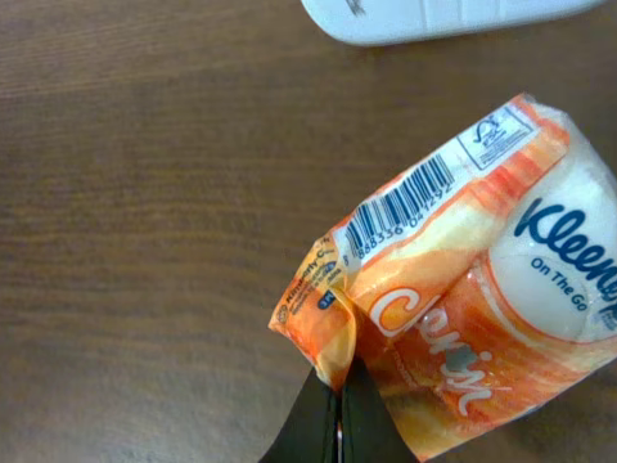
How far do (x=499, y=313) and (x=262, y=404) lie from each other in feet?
0.26

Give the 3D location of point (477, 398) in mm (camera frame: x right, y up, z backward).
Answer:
(34, -34, -81)

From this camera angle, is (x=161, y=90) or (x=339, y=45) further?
(x=161, y=90)

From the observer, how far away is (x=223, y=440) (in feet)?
0.41

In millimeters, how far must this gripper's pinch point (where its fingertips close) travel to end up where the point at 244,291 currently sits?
50

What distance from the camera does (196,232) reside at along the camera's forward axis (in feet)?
0.48

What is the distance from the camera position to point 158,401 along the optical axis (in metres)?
0.14

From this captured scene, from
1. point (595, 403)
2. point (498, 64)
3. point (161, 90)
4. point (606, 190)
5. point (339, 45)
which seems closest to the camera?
point (606, 190)

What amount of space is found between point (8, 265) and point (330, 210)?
138mm

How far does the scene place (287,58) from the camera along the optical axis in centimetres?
14.7

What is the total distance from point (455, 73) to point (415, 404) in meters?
0.09

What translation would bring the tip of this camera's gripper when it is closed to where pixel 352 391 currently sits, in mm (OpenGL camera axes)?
(1, 5, 20)

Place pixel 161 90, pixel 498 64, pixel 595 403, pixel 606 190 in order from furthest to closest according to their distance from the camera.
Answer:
pixel 161 90 > pixel 498 64 > pixel 595 403 > pixel 606 190

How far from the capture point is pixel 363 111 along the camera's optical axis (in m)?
0.13

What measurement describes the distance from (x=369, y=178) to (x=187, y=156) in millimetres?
69

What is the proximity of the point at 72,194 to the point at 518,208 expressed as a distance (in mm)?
165

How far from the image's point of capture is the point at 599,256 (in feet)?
0.23

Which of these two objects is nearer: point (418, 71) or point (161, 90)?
point (418, 71)

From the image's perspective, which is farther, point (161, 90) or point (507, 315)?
point (161, 90)

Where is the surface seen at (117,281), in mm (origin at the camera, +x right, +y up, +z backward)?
(-68, -18, -155)

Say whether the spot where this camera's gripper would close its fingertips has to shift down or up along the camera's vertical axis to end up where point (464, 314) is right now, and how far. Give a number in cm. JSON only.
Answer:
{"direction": "up", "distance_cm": 1.8}

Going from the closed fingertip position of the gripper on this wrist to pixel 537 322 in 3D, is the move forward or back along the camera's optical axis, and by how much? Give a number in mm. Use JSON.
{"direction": "back", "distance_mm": 22}

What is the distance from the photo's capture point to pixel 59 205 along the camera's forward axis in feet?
0.57

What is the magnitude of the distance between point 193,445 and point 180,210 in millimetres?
76

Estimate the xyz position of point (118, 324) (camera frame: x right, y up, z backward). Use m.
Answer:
(-0.065, -0.032, -0.150)

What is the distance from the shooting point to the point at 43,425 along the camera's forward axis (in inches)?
6.06

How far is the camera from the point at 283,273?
130 millimetres
